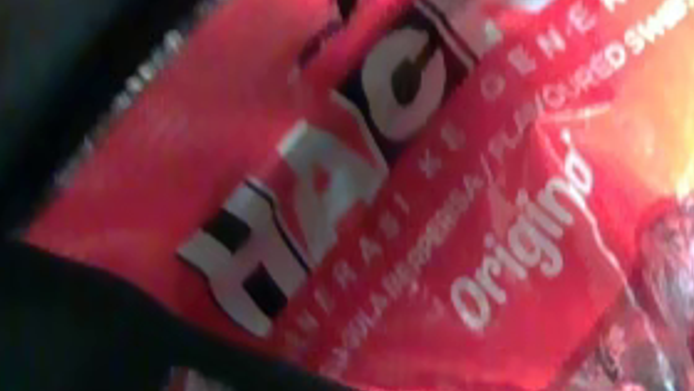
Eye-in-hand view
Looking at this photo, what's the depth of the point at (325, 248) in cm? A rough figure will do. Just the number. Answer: 11
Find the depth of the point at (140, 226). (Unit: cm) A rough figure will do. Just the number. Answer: 11
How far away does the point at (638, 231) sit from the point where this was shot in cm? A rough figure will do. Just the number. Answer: 10
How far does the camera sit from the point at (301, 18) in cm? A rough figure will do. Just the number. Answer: 10
